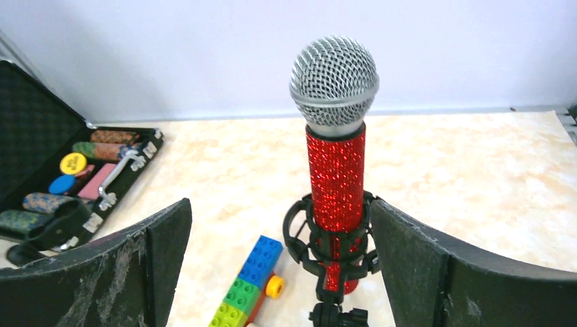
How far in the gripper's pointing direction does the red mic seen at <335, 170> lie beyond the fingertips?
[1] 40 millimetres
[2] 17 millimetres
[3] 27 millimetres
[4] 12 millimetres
1
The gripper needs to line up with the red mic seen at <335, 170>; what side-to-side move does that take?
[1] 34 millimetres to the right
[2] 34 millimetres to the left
1
